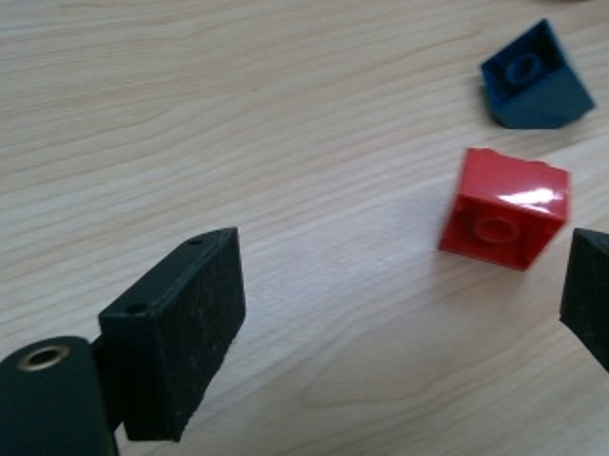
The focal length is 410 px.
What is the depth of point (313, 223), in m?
0.147
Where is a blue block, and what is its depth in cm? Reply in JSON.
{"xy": [539, 97], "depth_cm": 16.2}
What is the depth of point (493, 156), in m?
0.124
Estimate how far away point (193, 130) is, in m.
0.167
